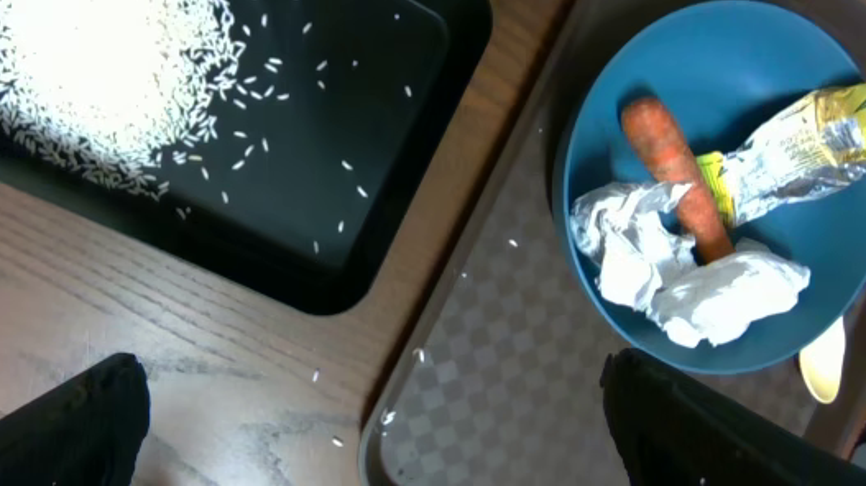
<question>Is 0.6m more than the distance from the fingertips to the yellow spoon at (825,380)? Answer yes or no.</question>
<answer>Yes.</answer>
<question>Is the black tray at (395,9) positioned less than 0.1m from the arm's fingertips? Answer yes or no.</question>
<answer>No.</answer>
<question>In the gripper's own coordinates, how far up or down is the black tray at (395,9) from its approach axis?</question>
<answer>0.032m up.</answer>
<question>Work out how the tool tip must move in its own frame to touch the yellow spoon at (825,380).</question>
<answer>0.299m to the right; 0.193m down; 0.188m forward.</answer>
